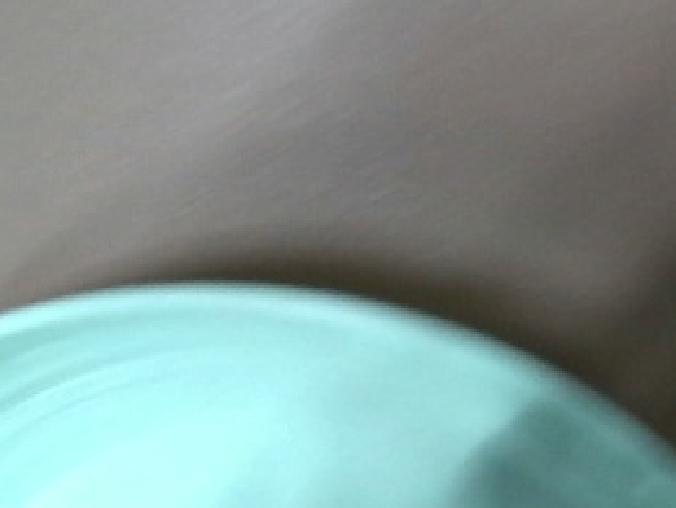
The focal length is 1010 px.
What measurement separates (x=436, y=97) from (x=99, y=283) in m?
0.065

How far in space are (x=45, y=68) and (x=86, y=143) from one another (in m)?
0.013

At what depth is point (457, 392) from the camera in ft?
0.505

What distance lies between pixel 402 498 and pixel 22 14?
0.325 feet

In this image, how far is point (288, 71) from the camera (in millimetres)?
164

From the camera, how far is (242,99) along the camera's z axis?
6.54 inches

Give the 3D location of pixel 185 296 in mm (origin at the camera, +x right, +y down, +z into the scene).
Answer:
(-20, 6, 144)

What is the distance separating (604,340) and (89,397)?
3.33 inches

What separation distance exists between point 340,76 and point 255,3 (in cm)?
1.7

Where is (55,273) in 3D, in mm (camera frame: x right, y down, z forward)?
(-46, 4, 179)

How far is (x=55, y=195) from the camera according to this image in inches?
6.93

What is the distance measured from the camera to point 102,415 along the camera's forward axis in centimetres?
17.3

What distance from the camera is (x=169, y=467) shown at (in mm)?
175

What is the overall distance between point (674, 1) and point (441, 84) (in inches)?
1.51

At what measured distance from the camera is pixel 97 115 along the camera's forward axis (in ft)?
0.563

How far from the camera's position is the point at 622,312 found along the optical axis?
0.161 m

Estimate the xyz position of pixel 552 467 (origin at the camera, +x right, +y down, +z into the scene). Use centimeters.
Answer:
(3.4, 3.4, 15.6)

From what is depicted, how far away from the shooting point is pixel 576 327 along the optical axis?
163 millimetres
